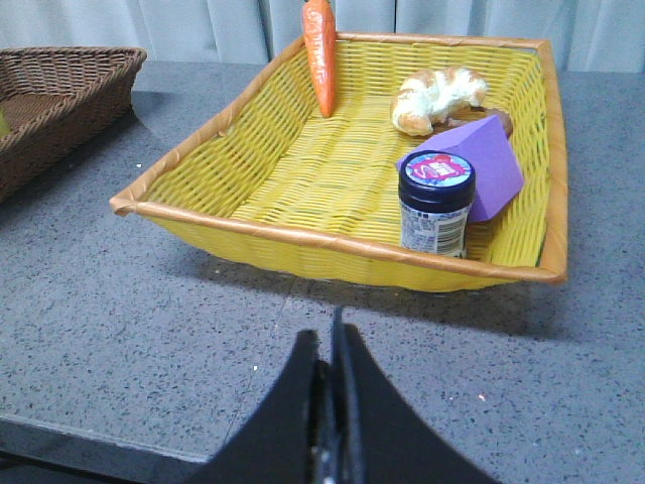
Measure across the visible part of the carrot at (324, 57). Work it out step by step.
True span ≈ 3.4 cm
Endpoints: (307, 59), (336, 57)
Span in pixels = sqrt((336 - 307)^2 + (59 - 57)^2) = 29 px
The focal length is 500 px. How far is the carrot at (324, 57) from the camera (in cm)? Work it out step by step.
Distance from the camera = focal length * true span / span in pixels = 500 * 3.4 / 29 = 58.6 cm
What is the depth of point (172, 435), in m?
0.273
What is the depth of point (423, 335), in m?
0.320
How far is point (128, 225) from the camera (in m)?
0.439
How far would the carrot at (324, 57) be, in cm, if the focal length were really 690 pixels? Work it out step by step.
Distance from the camera = focal length * true span / span in pixels = 690 * 3.4 / 29 = 80.9 cm
